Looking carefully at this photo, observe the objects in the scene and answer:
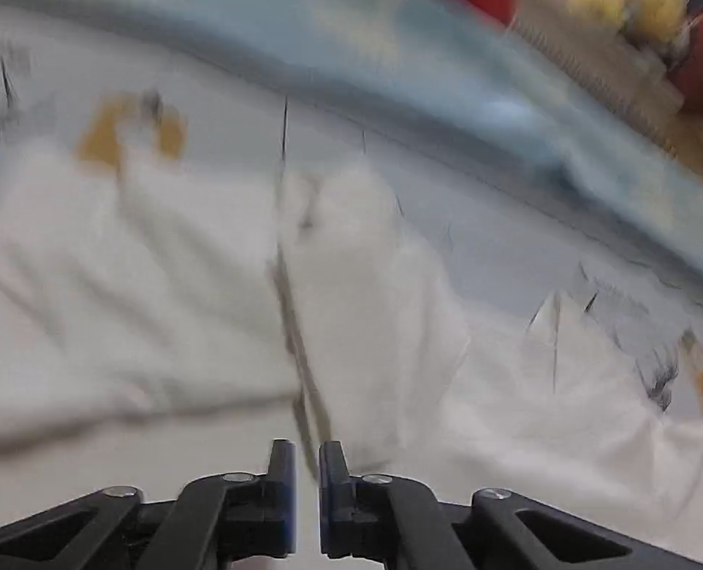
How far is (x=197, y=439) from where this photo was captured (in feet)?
0.715

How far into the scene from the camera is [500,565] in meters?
0.078

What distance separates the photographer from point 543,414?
0.345 m

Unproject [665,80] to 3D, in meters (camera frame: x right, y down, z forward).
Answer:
(0.871, -0.572, 1.247)

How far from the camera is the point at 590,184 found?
619 millimetres

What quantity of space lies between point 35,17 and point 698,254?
0.947 meters

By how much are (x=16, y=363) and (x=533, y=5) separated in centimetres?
129.2

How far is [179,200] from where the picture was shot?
264 mm

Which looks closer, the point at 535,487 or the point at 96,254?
the point at 96,254

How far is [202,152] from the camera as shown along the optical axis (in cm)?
33.5

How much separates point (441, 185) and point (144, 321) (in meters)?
0.311

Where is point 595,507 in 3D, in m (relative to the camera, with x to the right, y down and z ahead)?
(0.161, 0.140, 0.307)

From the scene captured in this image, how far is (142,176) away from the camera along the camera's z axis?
10.30 inches

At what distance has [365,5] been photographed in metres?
0.577

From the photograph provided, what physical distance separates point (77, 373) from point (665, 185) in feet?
3.198

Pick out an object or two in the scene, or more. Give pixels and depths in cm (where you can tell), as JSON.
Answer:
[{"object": "white shirt", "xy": [148, 300], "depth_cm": 22.8}, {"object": "folded sleeve", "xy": [361, 287]}]

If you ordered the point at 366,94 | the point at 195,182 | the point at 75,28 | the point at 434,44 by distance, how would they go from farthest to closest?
the point at 434,44, the point at 366,94, the point at 75,28, the point at 195,182
